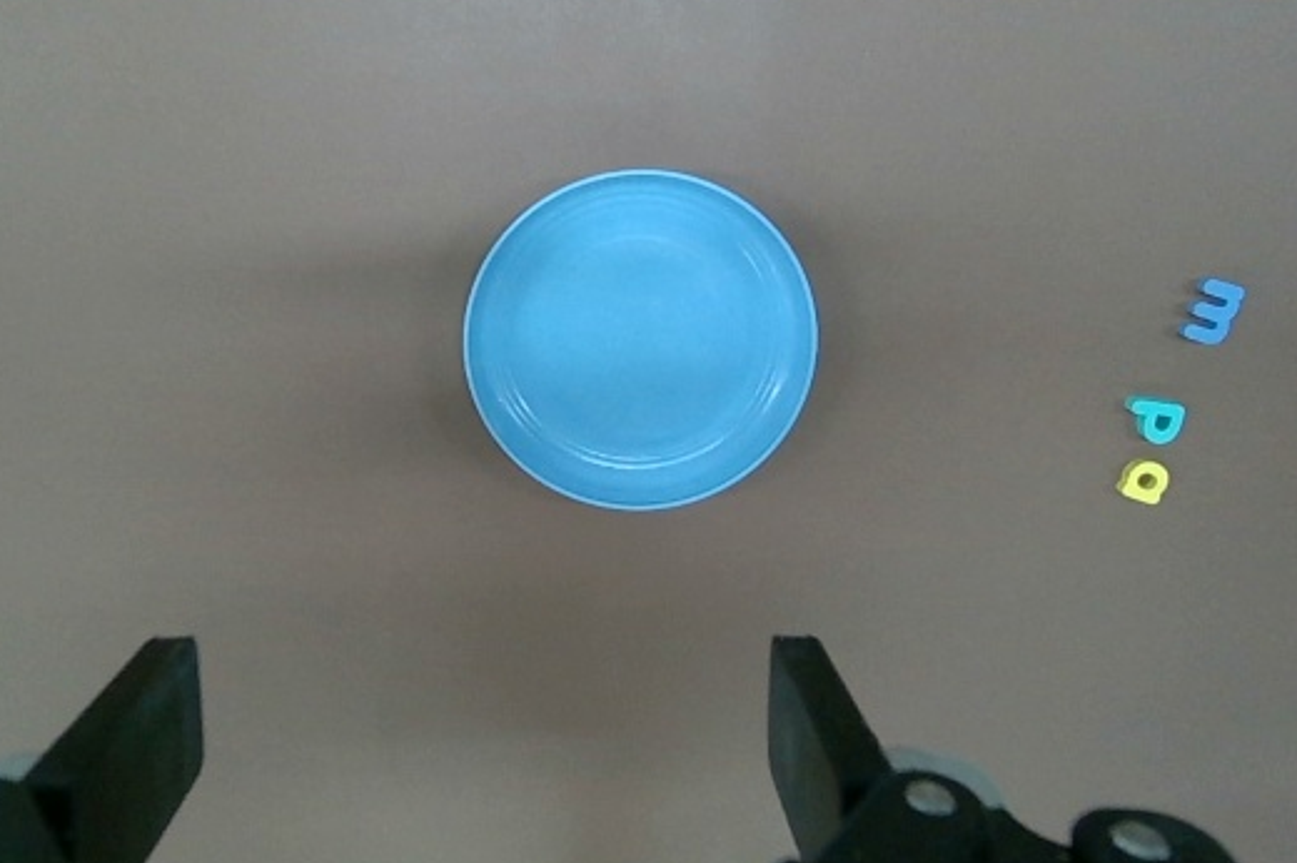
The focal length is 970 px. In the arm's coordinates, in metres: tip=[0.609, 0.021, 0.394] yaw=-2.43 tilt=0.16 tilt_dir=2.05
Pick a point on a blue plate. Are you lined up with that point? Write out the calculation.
Blue plate: pixel (637, 320)
Where the gripper would land: (555, 236)
Error right in the image ≈ 0.046 m
Error up in the image ≈ -0.050 m
Image right, in the arm's axes = (cos(yaw), sin(yaw)) = (cos(-2.43), sin(-2.43)) = (-0.757, -0.653)
Image up, in the arm's axes = (-sin(yaw), cos(yaw)) = (0.653, -0.757)
Move = error right × image right + error up × image up = 0.046 × (-0.757, -0.653) + (-0.050) × (0.653, -0.757) = (-0.067, 0.008) m
New position = tip + move = (0.609, 0.021) + (-0.067, 0.008) = (0.542, 0.029) m
Distance to move = √((-0.067)² + 0.008²) = 0.067 m
Lined up (within 0.02 m)? 0.067 ≥ 0.02, so no
